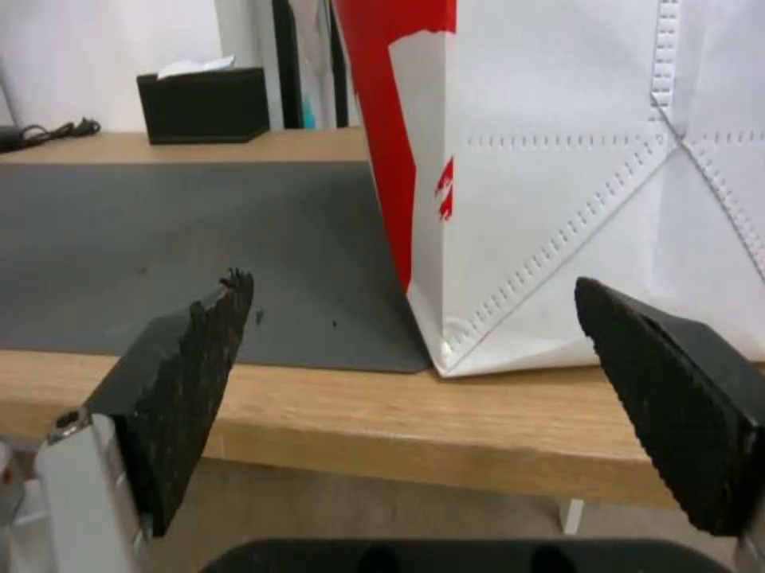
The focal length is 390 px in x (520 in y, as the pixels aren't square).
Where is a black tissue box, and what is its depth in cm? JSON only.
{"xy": [211, 106], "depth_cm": 70.7}
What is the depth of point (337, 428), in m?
0.229
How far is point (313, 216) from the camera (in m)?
0.435
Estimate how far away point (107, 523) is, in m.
0.061
